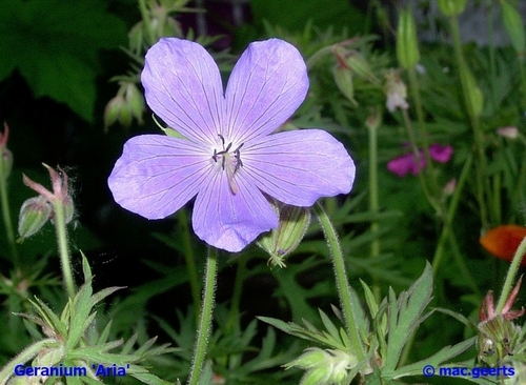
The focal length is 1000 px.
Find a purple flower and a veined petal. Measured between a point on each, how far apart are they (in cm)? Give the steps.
Purple flower: pixel (226, 143), depth ≈ 17.5 cm
Veined petal: pixel (298, 166), depth ≈ 16.5 cm
Difference across the image ≈ 1.3 cm
Depth difference = 17.5 - 16.5 = 1.0 cm
Total distance = √(difference across the image² + depth difference²) = √(1.3² + 1.0²) = 1.6 cm
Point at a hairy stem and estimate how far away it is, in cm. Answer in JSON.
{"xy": [342, 282], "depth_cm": 16.6}
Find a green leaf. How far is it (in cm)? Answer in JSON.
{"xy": [406, 318], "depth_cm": 17.9}
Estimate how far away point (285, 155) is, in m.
0.168
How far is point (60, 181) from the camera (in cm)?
18.7
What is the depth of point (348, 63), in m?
0.253
